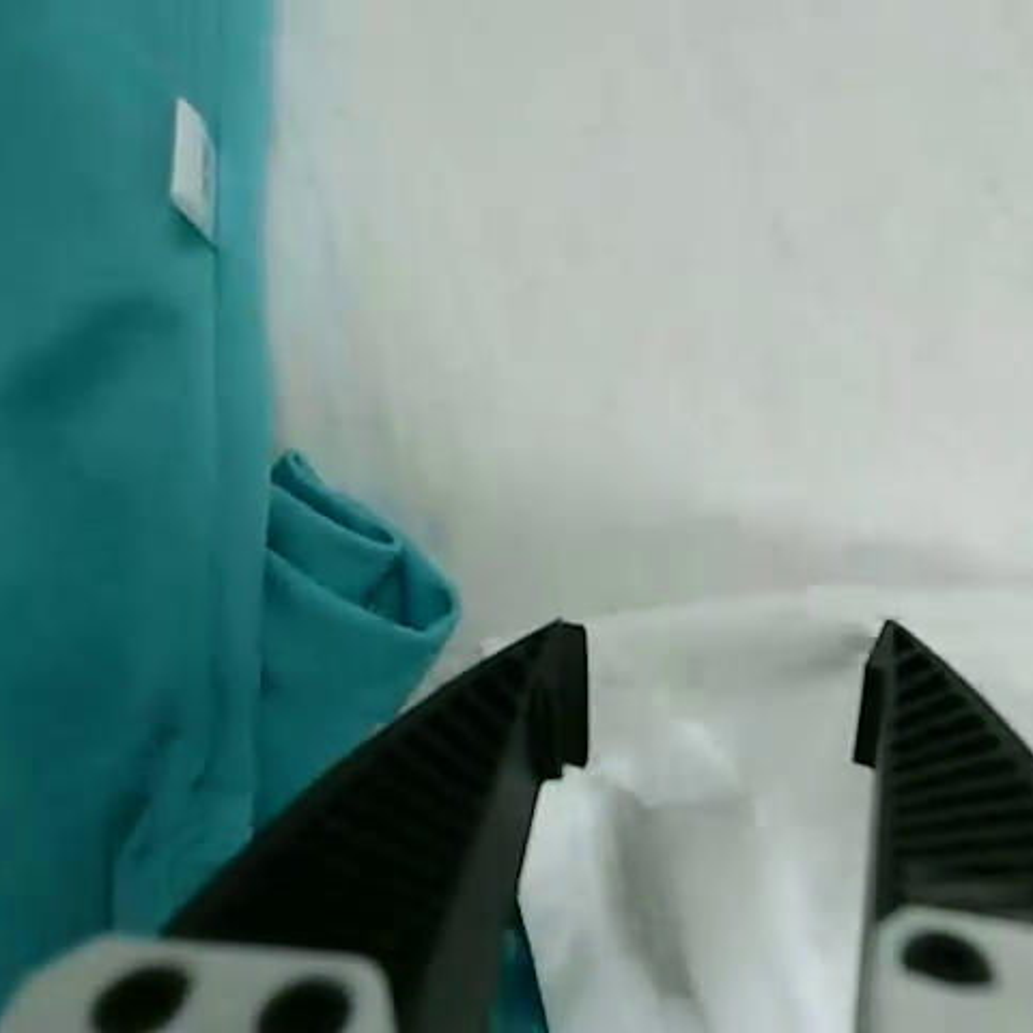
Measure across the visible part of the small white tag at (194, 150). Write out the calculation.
Physical size ≈ 1.6 cm
Edges: (191, 223), (197, 109)
Size in pixels = √((197 - 191)² + (223 - 109)²) = 114 px
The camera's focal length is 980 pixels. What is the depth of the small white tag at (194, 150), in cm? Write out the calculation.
Depth = focal length × physical size / size in pixels = 980 × 1.6 / 114 = 13.8 cm
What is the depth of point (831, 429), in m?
0.143
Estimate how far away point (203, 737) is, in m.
0.146
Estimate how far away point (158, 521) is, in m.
0.139
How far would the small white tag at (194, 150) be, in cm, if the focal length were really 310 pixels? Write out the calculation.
Depth = focal length × physical size / size in pixels = 310 × 1.6 / 114 = 4.4 cm
